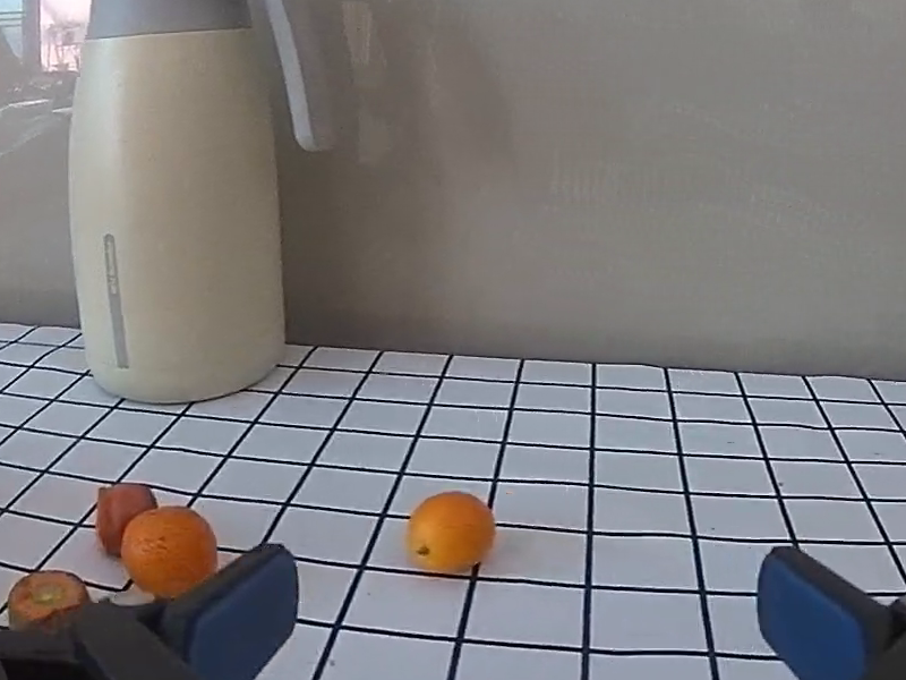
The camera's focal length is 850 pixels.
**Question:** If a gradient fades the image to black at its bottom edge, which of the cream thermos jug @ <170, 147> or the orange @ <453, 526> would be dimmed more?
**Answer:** the orange

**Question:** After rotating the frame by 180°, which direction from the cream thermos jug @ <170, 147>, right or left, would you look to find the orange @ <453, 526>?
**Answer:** left

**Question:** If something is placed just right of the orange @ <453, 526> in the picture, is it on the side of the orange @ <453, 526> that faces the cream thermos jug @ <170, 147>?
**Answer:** no

